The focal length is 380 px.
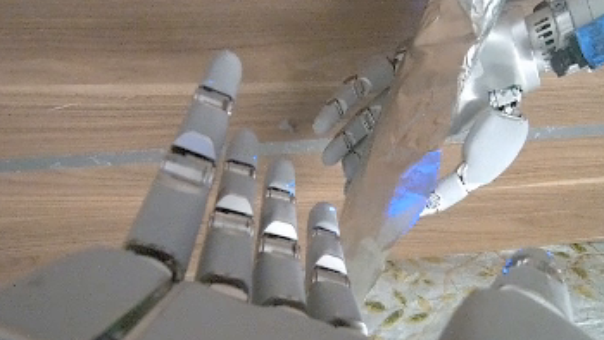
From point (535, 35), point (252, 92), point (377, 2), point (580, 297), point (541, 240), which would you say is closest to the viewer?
point (535, 35)

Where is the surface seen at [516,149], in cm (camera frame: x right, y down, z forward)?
(17.6, -1.5, 30.9)

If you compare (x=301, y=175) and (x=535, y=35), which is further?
(x=301, y=175)

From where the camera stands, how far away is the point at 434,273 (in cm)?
63.2

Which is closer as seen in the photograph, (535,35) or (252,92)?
(535,35)

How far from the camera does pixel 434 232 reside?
0.631 m

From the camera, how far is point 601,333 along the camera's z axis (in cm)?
53.1

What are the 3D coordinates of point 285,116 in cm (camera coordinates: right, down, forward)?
(-1.7, -5.4, 44.3)

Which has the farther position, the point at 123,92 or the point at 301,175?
the point at 301,175

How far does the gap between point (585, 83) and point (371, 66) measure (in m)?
0.308

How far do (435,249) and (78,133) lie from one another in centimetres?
55.9

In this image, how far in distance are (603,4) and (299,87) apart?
0.260 metres

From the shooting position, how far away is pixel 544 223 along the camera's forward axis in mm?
656

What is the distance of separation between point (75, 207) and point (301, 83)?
32.5 cm

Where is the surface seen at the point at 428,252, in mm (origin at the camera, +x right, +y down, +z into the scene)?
(229, 139, 668)

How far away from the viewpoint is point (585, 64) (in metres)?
0.255

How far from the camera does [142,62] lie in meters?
0.385

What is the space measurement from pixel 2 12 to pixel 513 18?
0.409m

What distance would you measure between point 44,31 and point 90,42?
36 mm

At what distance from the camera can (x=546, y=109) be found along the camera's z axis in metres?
0.481

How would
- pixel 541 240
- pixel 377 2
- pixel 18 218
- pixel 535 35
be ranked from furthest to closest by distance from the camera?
1. pixel 541 240
2. pixel 18 218
3. pixel 377 2
4. pixel 535 35

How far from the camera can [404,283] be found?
0.618 meters

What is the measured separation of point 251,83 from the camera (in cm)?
41.2
